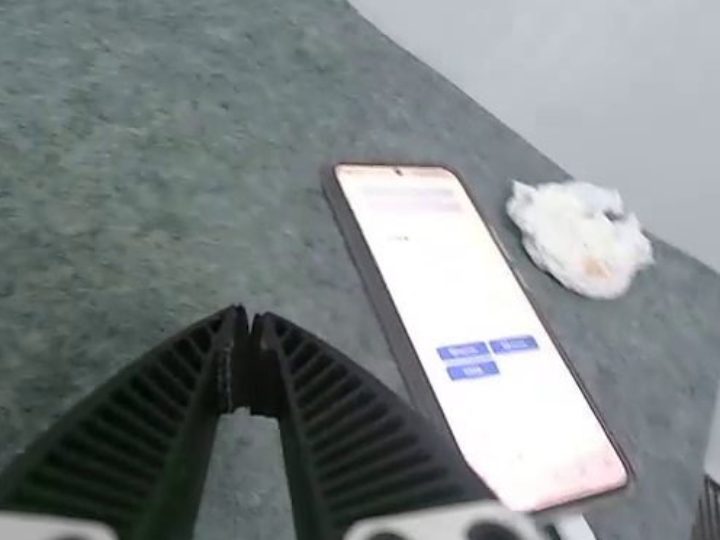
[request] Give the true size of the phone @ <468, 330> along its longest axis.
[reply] About 15.8 cm.
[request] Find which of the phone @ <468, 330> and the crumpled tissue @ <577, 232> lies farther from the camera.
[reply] Looks like the crumpled tissue.
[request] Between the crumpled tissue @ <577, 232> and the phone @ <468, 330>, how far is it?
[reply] About 10.0 cm.
